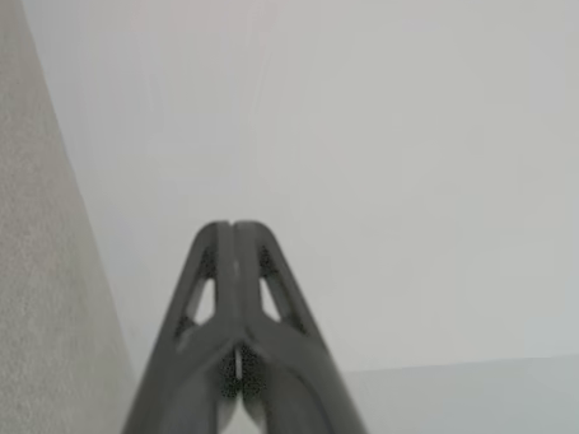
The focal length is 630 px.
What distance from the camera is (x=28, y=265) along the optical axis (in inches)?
13.57

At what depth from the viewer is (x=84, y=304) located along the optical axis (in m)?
0.439

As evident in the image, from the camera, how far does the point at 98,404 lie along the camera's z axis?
453mm

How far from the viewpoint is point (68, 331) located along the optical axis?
1.304ft

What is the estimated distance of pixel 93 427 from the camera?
43.6 cm

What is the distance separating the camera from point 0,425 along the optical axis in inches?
11.79

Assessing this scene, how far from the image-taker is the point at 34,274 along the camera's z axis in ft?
1.153

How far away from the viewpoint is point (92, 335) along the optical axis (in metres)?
0.451
